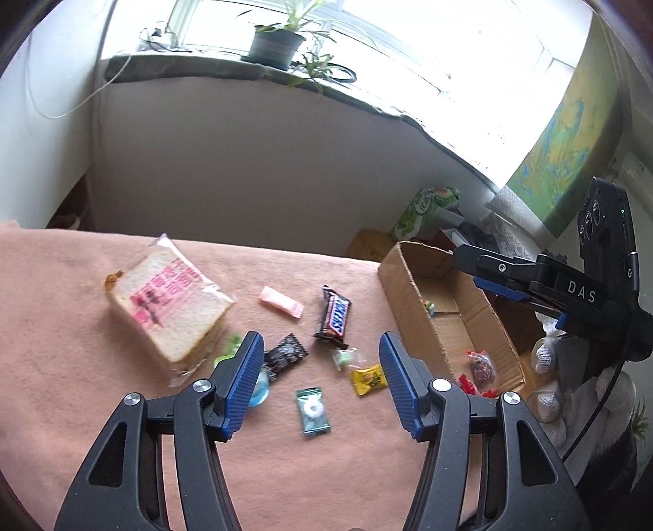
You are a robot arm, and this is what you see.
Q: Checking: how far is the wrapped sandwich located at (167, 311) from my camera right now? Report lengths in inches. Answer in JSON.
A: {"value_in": 7}
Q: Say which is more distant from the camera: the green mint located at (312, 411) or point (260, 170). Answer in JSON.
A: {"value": "point (260, 170)"}
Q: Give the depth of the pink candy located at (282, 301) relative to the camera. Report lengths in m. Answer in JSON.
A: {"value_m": 0.27}
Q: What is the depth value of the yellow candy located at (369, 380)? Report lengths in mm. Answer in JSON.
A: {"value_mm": 242}
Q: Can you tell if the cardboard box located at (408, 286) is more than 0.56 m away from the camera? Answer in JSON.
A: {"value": false}
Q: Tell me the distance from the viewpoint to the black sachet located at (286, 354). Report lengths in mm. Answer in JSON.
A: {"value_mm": 226}
